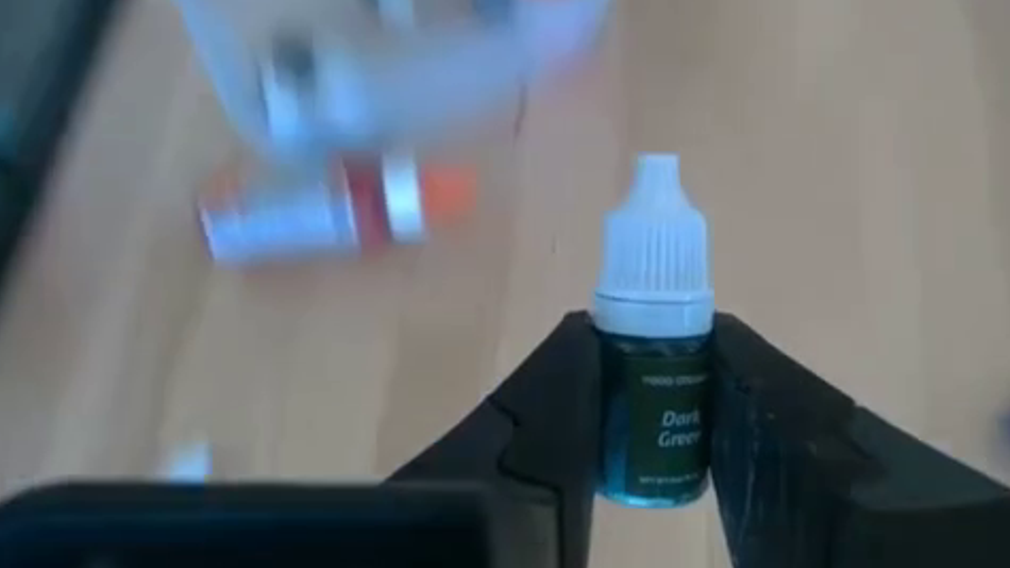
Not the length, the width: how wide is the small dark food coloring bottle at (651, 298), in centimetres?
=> Best guess: 1.5 centimetres.
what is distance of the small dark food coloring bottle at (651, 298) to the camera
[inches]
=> 3.7 inches from the camera.
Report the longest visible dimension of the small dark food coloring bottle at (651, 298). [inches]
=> Estimated 2.0 inches.
